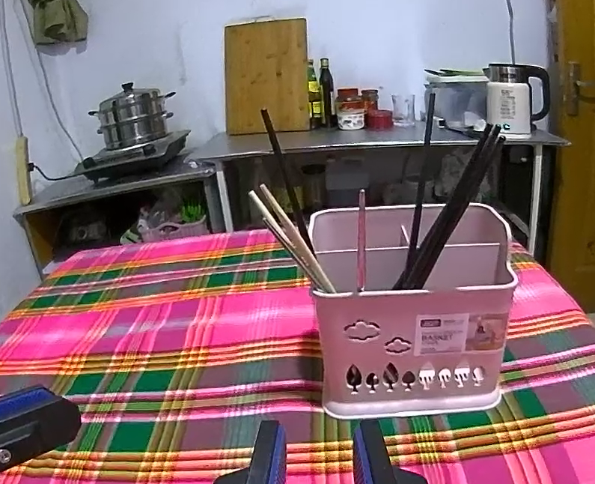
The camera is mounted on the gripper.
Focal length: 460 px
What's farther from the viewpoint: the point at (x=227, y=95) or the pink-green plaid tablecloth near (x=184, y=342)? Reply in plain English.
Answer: The point at (x=227, y=95), it's more distant.
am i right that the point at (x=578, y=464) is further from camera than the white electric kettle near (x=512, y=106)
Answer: no
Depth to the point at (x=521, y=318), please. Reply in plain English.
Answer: It's roughly 17.3 inches from the lens.
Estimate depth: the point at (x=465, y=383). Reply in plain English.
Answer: Somewhere near 13.0 inches.
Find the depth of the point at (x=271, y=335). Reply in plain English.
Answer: 18.3 inches, roughly.
